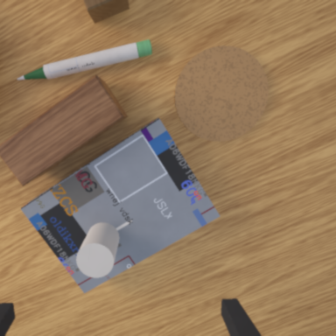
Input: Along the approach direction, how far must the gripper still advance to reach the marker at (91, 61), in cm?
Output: Roughly 17.0 cm.
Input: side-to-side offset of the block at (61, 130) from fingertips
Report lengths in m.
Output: Close to 0.059 m left.
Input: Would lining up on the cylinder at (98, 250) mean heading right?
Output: no
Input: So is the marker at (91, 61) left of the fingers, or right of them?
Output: I'd say left.
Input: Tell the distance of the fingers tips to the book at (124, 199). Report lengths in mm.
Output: The gap is 146 mm.
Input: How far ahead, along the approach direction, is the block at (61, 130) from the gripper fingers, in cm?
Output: I'd say 13.0 cm.
